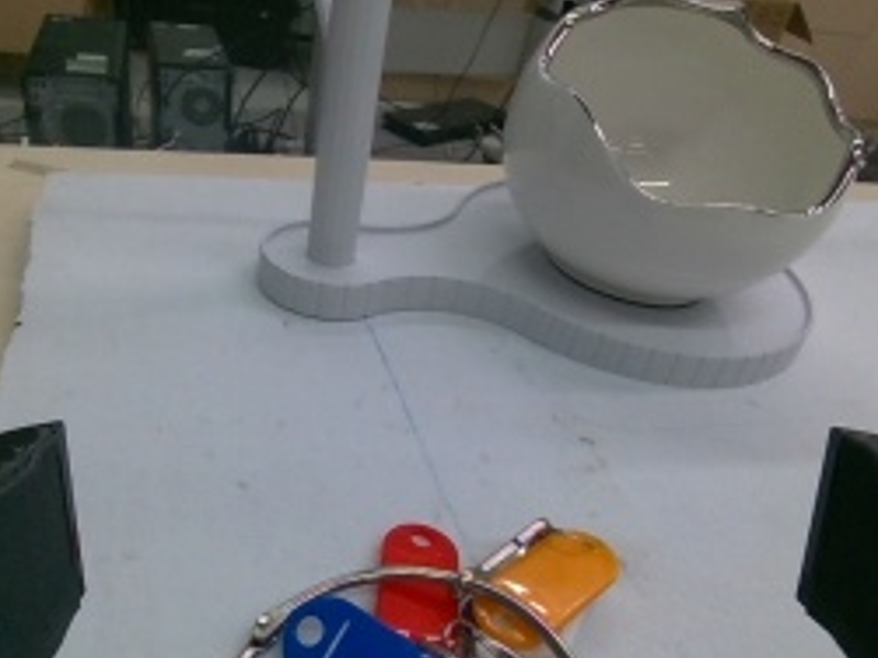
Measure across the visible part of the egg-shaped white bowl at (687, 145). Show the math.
Physical size ≈ 12.5 cm
Edge pixels: (538, 54), (801, 251)
Size in pixels = √((801 − 538)² + (251 − 54)²) = 329 px
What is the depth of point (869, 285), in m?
0.406
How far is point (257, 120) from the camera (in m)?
2.192
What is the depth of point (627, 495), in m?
0.250
